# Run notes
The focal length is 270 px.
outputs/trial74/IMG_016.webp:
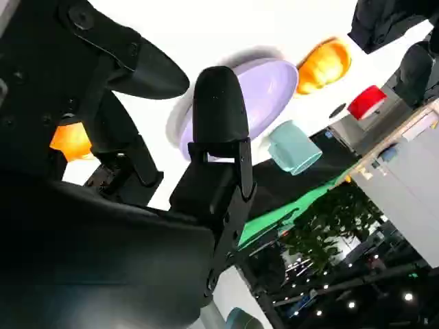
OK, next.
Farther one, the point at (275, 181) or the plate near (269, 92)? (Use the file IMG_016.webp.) point at (275, 181)
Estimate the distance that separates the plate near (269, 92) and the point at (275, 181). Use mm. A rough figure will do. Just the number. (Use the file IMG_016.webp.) 684
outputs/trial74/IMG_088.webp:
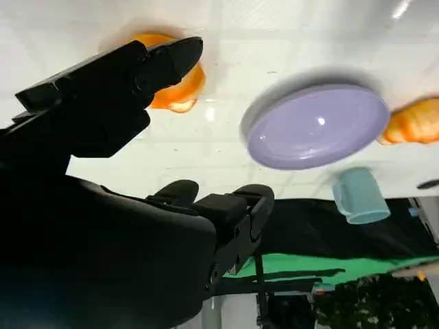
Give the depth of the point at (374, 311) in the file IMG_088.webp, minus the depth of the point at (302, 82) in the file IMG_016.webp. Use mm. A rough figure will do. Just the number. 3232
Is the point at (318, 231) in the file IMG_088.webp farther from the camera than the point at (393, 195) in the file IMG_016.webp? Nope
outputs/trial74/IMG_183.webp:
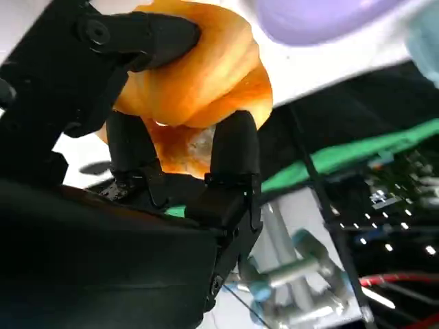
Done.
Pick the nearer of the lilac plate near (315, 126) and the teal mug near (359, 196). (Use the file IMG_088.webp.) lilac plate
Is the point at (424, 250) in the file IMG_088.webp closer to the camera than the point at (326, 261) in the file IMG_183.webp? Yep
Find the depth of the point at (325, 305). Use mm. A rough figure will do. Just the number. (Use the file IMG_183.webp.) 1326
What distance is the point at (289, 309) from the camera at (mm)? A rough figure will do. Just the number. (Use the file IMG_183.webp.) 1347
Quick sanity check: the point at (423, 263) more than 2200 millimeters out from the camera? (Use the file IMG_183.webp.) Yep
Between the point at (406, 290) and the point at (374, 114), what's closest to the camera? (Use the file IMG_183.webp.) point at (374, 114)
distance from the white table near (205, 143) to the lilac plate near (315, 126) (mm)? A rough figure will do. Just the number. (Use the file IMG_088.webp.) 170
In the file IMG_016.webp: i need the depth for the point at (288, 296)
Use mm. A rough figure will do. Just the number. 4672
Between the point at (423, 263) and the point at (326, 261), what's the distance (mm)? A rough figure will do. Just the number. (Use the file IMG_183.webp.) 3823
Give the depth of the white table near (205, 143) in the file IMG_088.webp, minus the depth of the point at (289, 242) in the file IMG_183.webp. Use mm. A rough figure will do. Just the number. -1014
